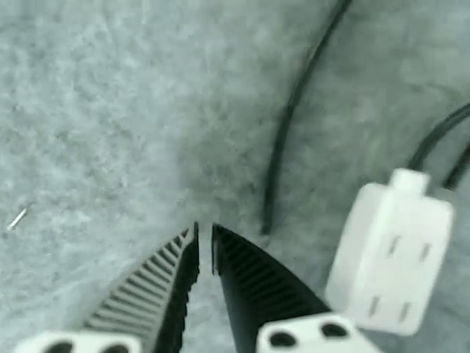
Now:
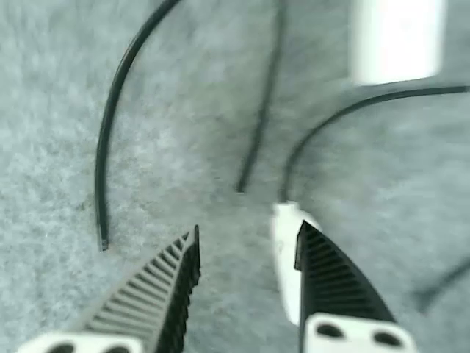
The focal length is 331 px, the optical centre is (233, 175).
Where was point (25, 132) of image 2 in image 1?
[192, 86]
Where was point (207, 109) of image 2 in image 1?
[431, 73]
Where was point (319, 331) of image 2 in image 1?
on the gripper
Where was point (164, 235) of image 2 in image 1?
[338, 234]
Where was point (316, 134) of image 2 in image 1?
out of view
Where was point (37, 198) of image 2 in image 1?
[194, 172]
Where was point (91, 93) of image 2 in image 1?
[284, 39]
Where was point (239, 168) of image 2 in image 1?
[453, 158]
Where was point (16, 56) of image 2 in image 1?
out of view
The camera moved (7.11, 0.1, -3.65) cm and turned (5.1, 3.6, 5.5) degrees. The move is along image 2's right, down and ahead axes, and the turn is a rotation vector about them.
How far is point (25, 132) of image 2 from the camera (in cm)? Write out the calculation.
Match in image 1: (192, 86)
Lens distortion: small
Corrected for the turn = (192, 86) rotated by (-5.1, -3.6, -5.5) degrees = (165, 121)
Parallax in x = 165 - 25 = 140 px
Pixels from centre = 165 - 233 = -68 px
Depth = (focal length * move right - pixels from centre * move ahead) / parallax = (331 * 7.11 - (-68) * (-3.65)) / 140 = (2353.41 - 248.2) / 140 = 2105.21 / 140 = 15.0 cm
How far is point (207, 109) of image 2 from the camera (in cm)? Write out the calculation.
Match in image 1: (431, 73)
Lens distortion: small
Corrected for the turn = (431, 73) rotated by (-5.1, -3.6, -5.5) degrees = (391, 91)
Parallax in x = 391 - 207 = 184 px
Pixels from centre = 391 - 233 = 158 px
Depth = (focal length * move right - pixels from centre * move ahead) / parallax = (331 * 7.11 - 158 * (-3.65)) / 184 = (2353.41 - (-576.7)) / 184 = 2930.11 / 184 = 15.9 cm
